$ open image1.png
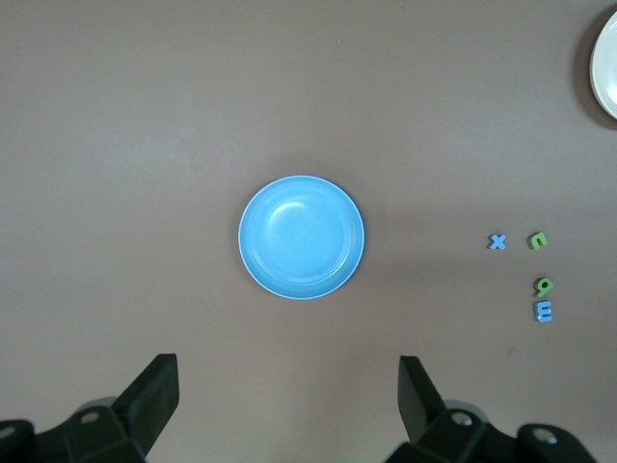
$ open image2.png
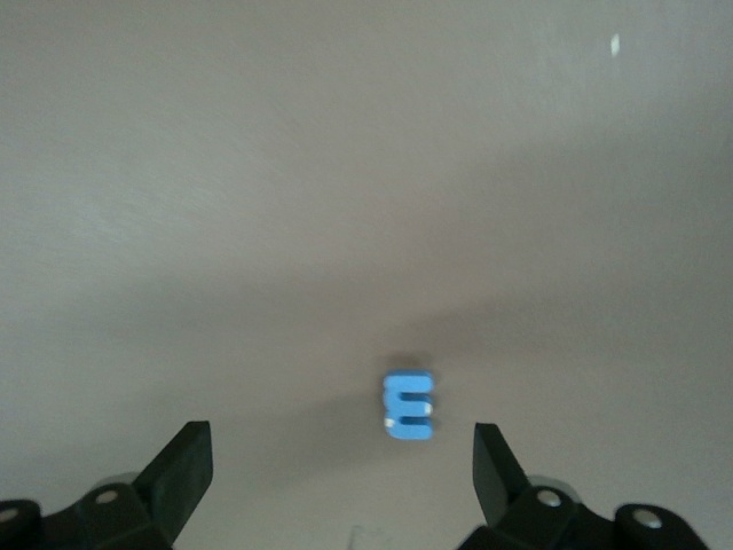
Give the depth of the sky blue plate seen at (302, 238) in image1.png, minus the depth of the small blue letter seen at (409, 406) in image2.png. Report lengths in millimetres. 383 millimetres
